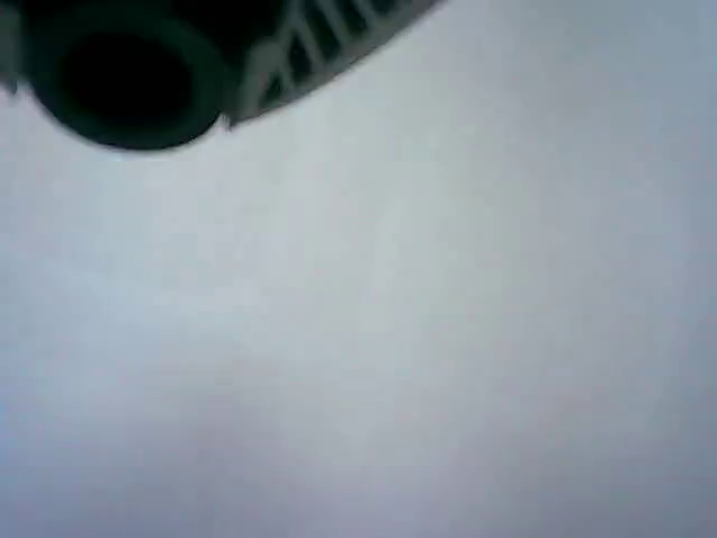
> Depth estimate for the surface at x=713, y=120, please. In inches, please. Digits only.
6.8
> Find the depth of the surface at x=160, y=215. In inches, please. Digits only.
7.7
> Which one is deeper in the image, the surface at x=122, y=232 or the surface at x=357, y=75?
surface at x=122, y=232
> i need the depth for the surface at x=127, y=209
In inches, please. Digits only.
7.7
